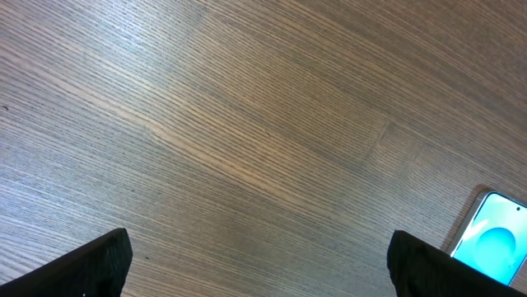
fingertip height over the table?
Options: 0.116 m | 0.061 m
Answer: 0.116 m
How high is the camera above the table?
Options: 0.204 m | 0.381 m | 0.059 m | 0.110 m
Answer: 0.204 m
